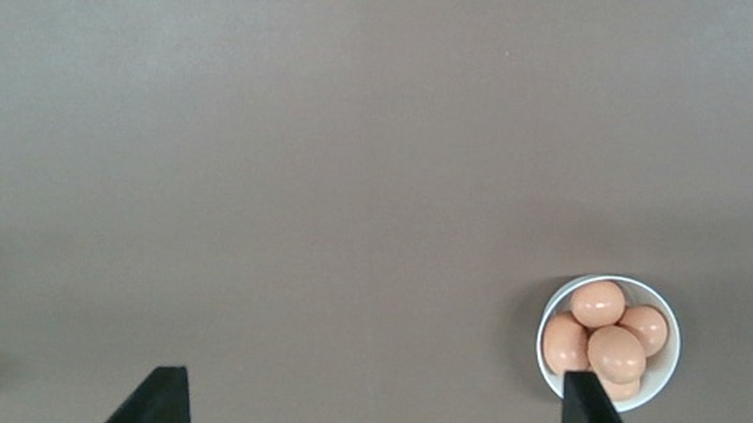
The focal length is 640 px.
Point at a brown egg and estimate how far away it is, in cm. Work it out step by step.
Pixel: (614, 351)
Edge pixels: (616, 326), (616, 382)
Size in pixels = 382 - 326 = 56 px
Actual size: about 4.3 cm
Depth = focal length * actual size / size in pixels = 640 * 4.3 / 56 = 49.1 cm
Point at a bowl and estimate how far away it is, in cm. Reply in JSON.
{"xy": [661, 364], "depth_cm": 52.8}
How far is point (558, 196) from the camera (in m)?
0.555
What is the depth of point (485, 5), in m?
0.540
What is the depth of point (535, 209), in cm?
55.7
